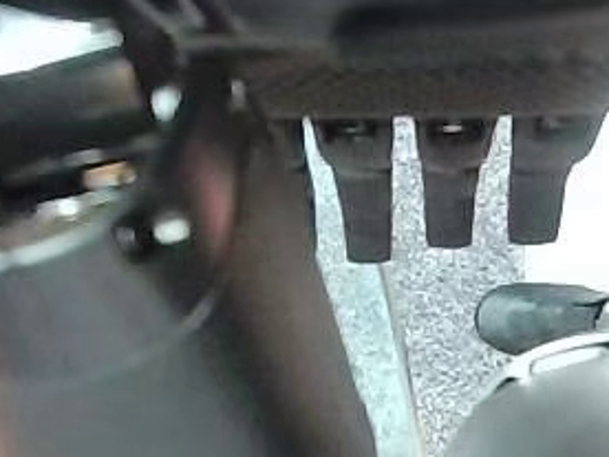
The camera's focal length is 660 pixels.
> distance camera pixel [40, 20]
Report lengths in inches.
2.1 in
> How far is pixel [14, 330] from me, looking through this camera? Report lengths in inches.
1.9 in
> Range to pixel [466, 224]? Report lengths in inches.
6.0 in
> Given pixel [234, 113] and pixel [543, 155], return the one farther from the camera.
pixel [543, 155]
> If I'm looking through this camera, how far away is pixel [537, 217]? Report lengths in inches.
5.5 in
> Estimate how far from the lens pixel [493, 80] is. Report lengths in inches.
2.8 in
